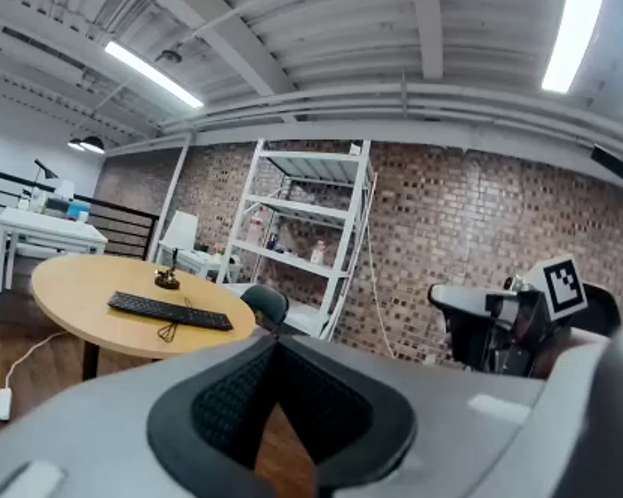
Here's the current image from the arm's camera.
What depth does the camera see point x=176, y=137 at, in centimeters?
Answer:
The camera sees point x=176, y=137 at a depth of 346.0 centimeters.
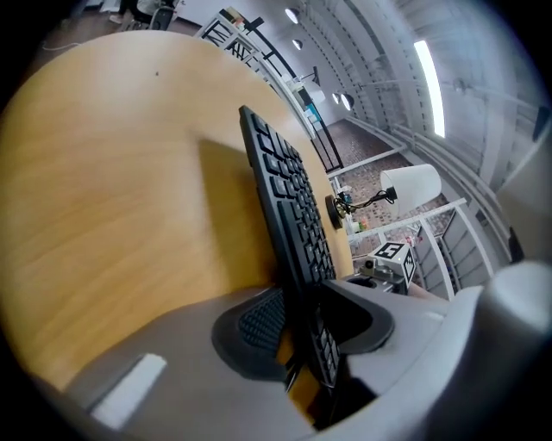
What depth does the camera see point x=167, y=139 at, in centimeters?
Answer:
The camera sees point x=167, y=139 at a depth of 6.2 centimeters.
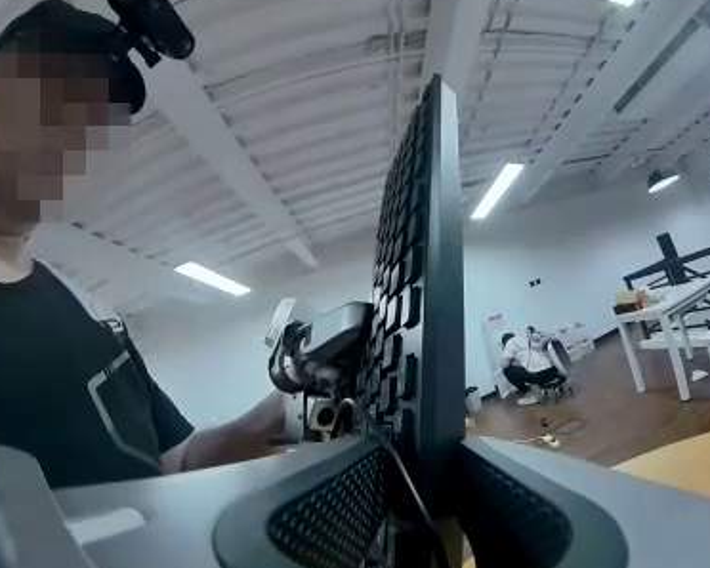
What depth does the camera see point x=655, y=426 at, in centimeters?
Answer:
The camera sees point x=655, y=426 at a depth of 115.7 centimeters.
